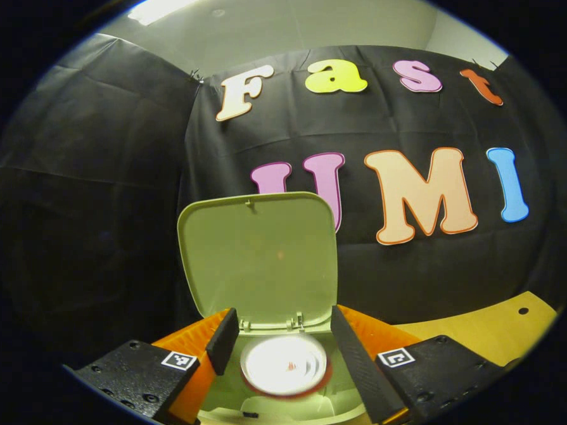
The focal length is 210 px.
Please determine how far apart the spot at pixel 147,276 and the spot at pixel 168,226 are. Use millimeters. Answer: ~238 mm.
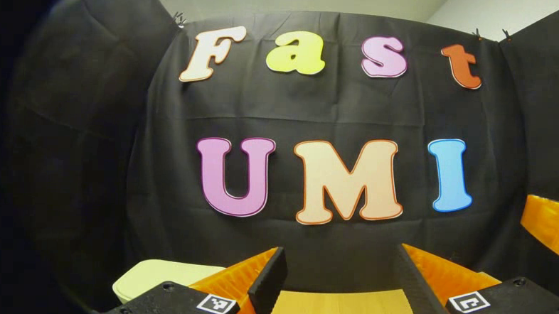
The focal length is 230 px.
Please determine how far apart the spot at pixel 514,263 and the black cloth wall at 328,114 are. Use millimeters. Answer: ~900 mm.
